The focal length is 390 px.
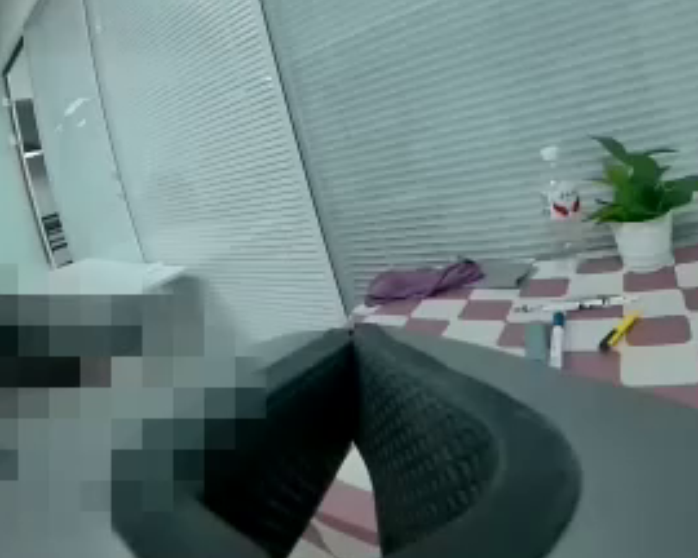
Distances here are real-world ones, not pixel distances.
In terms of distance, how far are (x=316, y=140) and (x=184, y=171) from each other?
611mm

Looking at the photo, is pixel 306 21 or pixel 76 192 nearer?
pixel 306 21

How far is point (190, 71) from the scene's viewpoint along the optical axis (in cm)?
110.5

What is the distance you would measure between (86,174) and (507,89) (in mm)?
2093

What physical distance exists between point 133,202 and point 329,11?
1.287 meters

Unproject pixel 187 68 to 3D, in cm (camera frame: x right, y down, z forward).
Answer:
(-55.4, -66.2, 110.7)

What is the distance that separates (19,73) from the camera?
7.649ft

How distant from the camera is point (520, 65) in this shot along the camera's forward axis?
63.5 cm

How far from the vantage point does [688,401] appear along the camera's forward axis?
344 mm

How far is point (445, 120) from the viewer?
0.772m

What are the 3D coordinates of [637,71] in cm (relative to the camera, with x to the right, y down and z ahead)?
(52.9, -33.3, 53.0)

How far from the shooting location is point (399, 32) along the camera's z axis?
28.50 inches

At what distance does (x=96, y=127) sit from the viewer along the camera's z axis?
62.95 inches

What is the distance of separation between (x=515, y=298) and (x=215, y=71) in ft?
3.395

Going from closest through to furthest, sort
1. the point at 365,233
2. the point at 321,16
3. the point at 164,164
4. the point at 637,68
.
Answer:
the point at 637,68, the point at 321,16, the point at 365,233, the point at 164,164

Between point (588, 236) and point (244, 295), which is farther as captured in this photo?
point (244, 295)

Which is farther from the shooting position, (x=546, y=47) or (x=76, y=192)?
(x=76, y=192)

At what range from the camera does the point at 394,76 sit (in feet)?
2.567

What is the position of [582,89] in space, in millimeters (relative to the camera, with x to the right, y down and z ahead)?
(446, -326, 598)

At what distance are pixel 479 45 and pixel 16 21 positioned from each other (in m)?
2.914

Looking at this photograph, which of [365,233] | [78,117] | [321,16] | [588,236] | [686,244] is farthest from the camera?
[78,117]

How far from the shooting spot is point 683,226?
60.9cm

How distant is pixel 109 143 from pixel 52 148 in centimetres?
90.6
